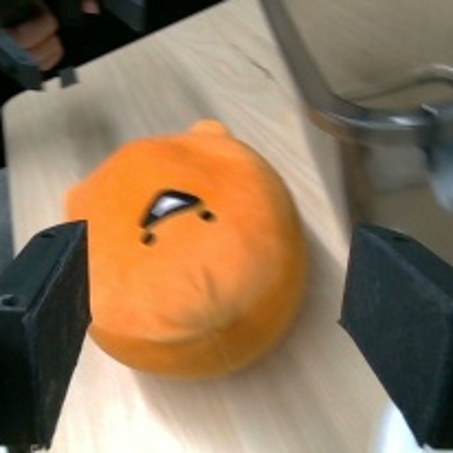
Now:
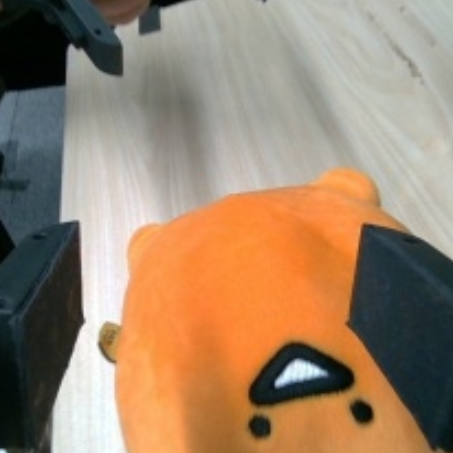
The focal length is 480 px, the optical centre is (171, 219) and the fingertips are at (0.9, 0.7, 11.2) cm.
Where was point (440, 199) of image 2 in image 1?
[295, 152]
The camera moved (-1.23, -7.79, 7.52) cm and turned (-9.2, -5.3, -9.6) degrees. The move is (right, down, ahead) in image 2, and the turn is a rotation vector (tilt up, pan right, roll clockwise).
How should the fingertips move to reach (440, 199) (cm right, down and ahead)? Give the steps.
Match in image 1: (295, 152)
Lens distortion: small
With the camera's turn undone = (295, 152) rotated by (9.2, 5.3, 9.6) degrees = (365, 95)
Parallax in y = 95 - 199 = -104 px
Pixels from centre = 95 - 219 = -124 px
Depth = (focal length * move down - pixels from centre * move ahead) / parallax = (480 * (-7.79) - (-124) * 7.52) / (-104) = (-3739.2 - (-932.48)) / (-104) = -2806.72 / (-104) = 27.0 cm
Right of the camera ~ 15.3 cm
Down from the camera ~ -1.2 cm
From the fingertips = (right, down, depth) - fingertips = (15.3, -1.2, 27.0) - (0.9, 0.7, 11.2) = (14.4, -1.9, 15.8) cm
Would closing now pinch that exact spot? no
